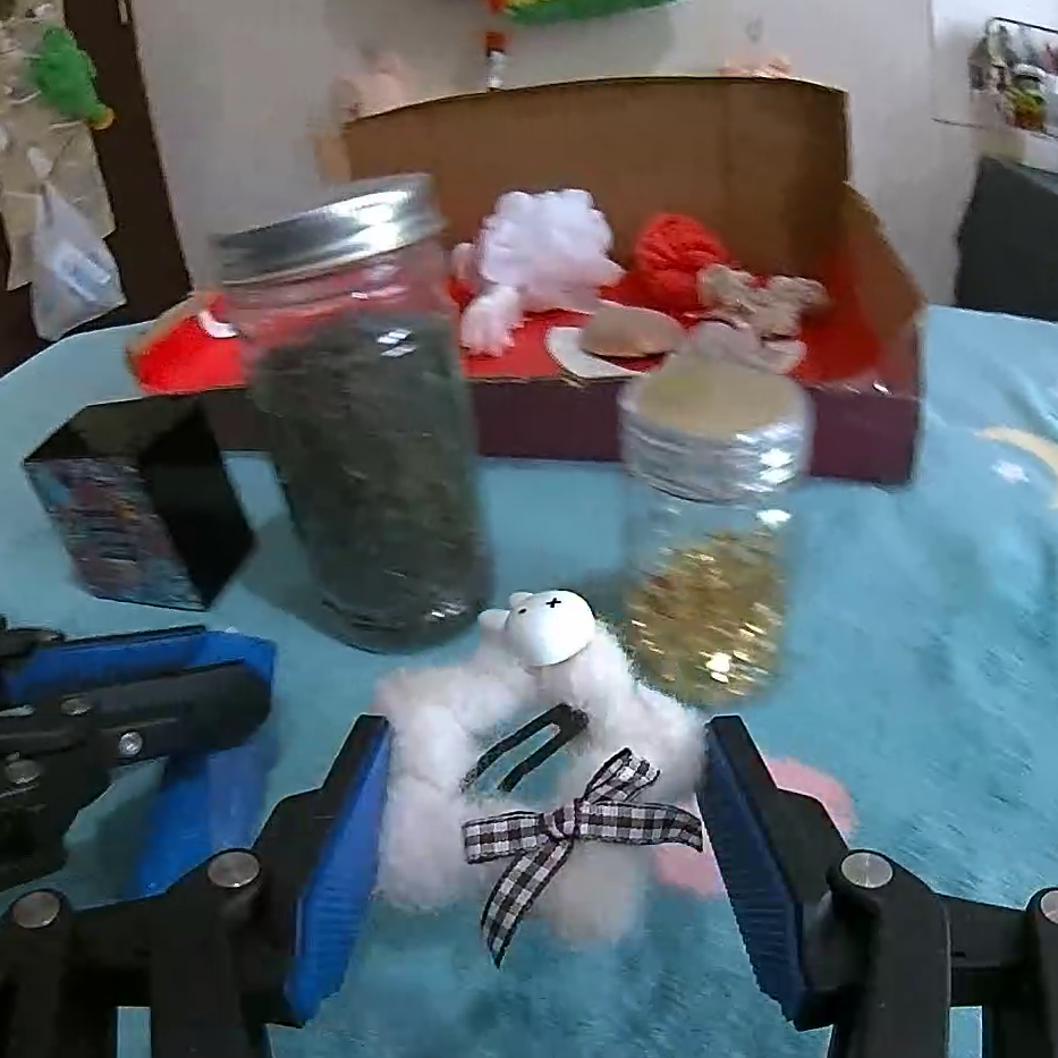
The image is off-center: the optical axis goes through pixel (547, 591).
how far is the fluffy white toy animal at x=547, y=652 from the camera along each axis (x right, y down, z forward)? give three numbers in centimeters.

[0.1, 1.7, 11.9]

how far is the red puff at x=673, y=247 from the camera along each axis (x right, y down, z forward)? give three numbers in centimeters.

[7.6, -18.1, 38.1]

Hey, could you tell me where the small jar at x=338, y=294 sits relative to the gripper camera? Give me x, y, z in centimeters, with the axes defined as x right, y down, z forward.

[-4.5, -5.7, 14.2]

